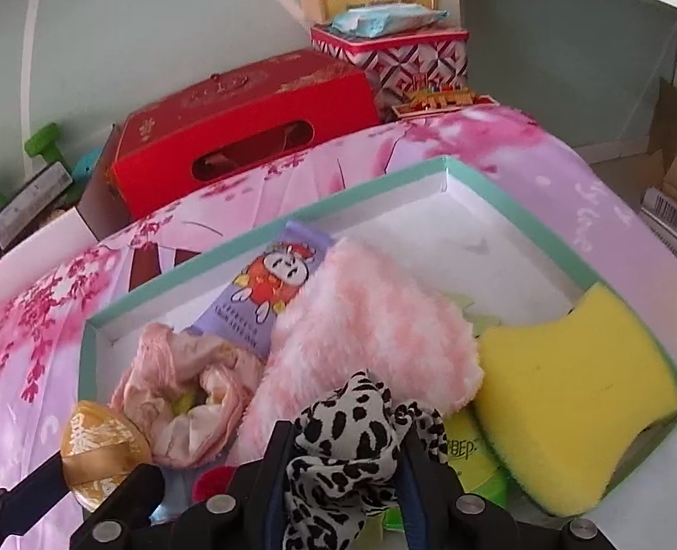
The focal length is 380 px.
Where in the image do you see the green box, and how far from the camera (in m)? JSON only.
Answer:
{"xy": [269, 226], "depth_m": 0.253}

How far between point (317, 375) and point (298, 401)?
1.2 centimetres

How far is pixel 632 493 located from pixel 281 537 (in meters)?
0.162

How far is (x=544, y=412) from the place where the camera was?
112 millimetres

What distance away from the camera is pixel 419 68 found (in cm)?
50.9

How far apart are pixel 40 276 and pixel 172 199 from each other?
0.192 metres

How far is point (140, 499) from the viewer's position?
109 millimetres

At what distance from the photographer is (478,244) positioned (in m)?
0.241

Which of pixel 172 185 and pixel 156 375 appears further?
pixel 172 185

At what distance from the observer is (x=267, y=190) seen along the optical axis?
0.330 meters

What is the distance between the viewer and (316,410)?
0.104m

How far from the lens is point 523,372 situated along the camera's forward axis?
0.121m

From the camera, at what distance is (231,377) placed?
0.158 meters

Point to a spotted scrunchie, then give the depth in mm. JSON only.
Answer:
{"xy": [341, 453], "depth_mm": 96}

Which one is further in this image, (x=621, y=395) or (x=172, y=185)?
(x=172, y=185)

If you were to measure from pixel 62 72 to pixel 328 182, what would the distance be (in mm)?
558

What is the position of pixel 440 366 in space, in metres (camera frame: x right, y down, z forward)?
(0.036, 0.032, 0.130)

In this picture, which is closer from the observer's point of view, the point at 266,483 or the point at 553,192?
the point at 266,483

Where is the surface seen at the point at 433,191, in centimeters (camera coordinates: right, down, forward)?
(7.1, -6.4, 28.1)
